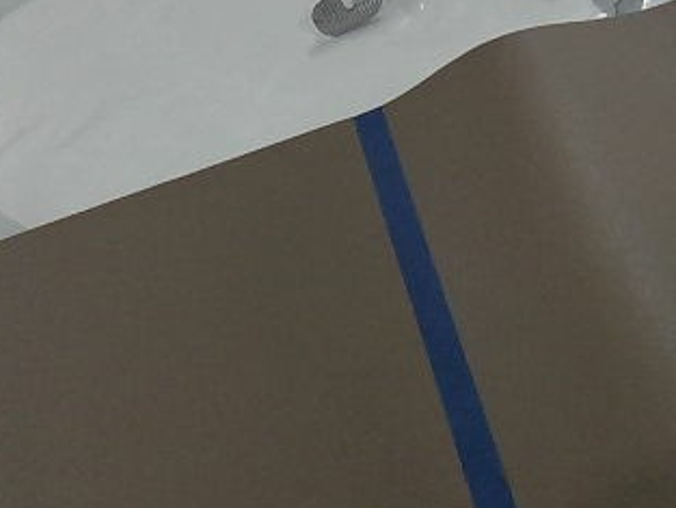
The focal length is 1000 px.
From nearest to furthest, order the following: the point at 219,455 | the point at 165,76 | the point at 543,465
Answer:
the point at 543,465 → the point at 219,455 → the point at 165,76

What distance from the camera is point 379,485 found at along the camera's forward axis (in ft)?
0.865

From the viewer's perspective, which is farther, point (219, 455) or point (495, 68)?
point (495, 68)

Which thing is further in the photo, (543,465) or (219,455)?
(219,455)

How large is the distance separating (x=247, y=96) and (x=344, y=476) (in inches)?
10.28

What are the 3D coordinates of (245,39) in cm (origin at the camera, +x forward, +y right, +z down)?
(50.6, -4.5, -10.6)

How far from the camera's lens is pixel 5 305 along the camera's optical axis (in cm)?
33.2

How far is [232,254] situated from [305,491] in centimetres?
8.2

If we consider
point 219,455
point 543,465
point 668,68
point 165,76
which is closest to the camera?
point 543,465

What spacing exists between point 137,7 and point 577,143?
31.2cm

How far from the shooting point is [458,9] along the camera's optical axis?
1.571 ft

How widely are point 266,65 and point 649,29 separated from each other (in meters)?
0.226

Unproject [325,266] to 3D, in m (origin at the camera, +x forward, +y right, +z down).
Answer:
(0.303, -0.004, 0.004)

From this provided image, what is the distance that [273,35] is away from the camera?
0.502m

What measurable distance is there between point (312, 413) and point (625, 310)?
0.090m

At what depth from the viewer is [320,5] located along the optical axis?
0.483m

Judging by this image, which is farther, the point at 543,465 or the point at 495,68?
the point at 495,68

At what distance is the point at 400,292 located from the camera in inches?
11.45

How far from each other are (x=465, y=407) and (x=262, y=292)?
74mm

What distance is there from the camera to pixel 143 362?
0.306 m

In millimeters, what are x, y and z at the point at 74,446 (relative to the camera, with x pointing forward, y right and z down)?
(298, -74, 55)

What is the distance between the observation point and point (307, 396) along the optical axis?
283 millimetres

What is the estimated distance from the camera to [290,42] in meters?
0.498
